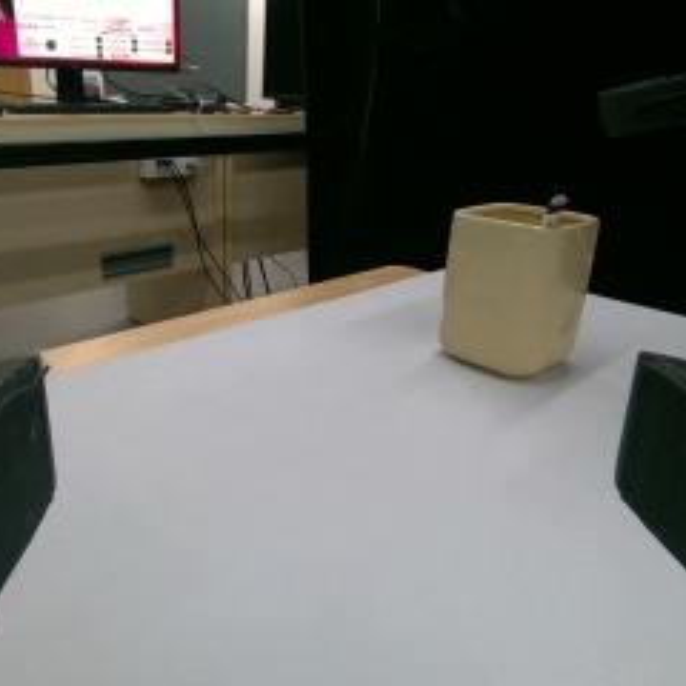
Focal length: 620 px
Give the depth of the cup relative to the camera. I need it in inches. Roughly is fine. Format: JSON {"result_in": 16}
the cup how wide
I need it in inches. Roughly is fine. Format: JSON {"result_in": 4}
